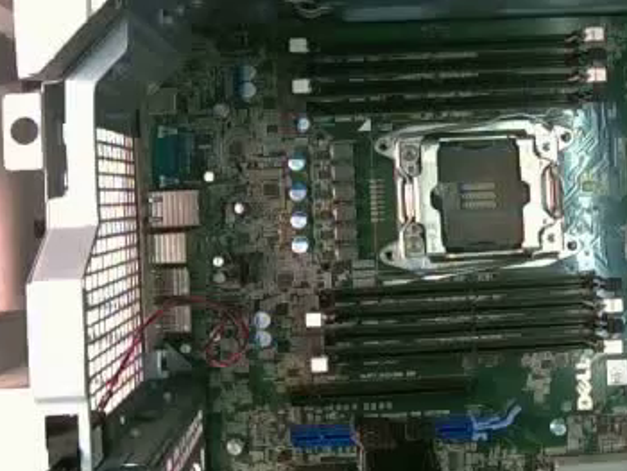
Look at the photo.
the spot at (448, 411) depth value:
36.4 cm.
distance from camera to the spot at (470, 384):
36.3 cm.
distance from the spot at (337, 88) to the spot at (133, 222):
12.0 cm.
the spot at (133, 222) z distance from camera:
32.3 cm.
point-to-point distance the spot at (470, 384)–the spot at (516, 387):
2.4 cm.
